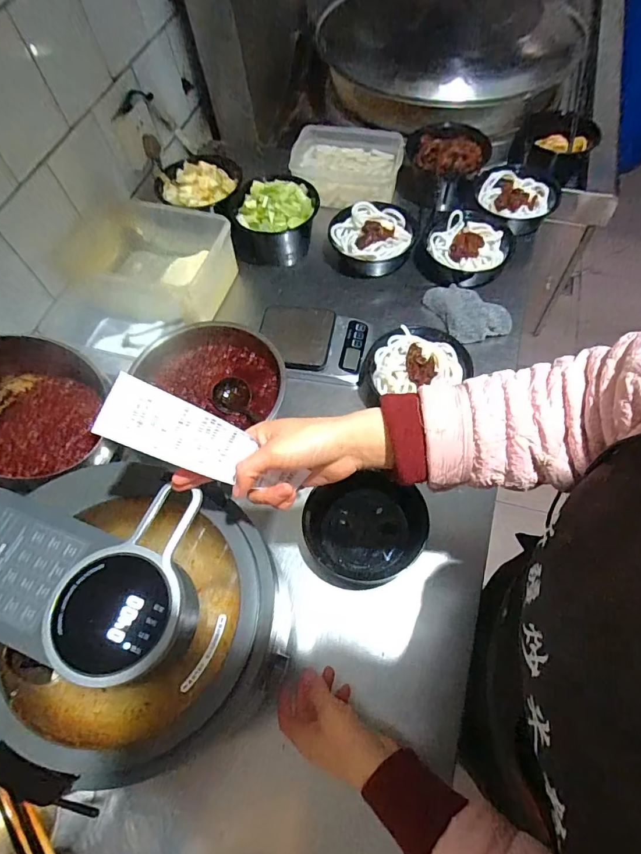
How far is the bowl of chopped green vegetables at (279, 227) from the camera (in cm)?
86.8
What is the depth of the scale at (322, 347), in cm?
77.8
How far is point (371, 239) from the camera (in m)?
0.838
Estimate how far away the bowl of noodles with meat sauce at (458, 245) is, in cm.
85.1
